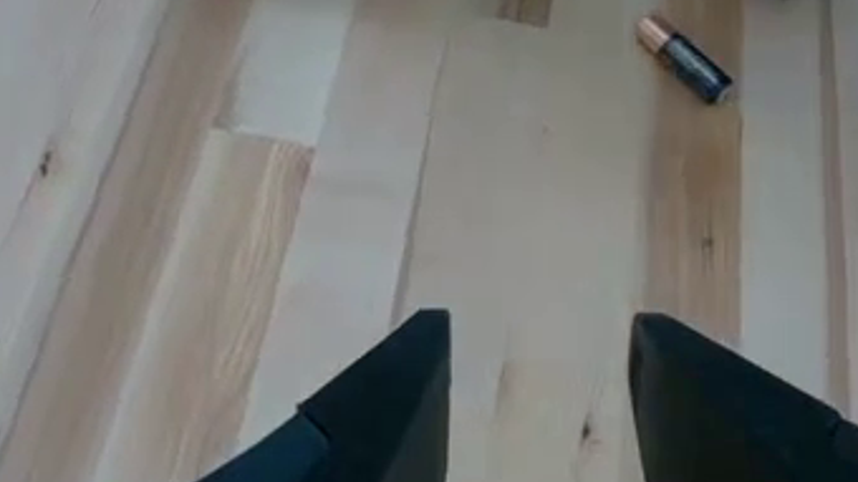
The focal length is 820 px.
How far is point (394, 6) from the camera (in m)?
0.371
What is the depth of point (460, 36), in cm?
36.7
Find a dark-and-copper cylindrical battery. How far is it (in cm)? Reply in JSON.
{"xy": [659, 39], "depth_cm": 36.7}
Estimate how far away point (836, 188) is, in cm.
34.8
